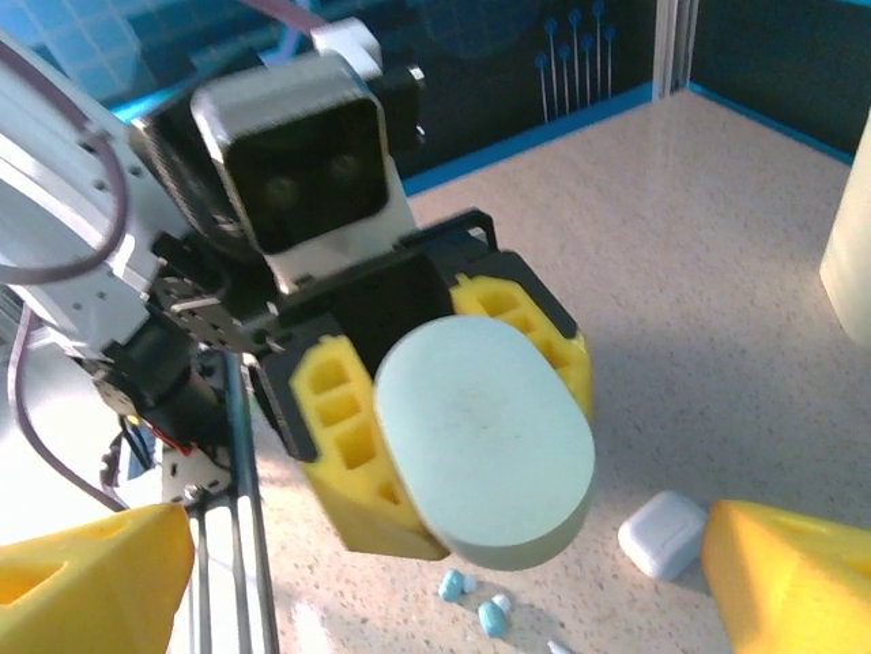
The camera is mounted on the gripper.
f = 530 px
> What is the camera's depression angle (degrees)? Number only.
44
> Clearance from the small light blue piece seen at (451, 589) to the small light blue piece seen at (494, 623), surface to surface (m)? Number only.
0.02
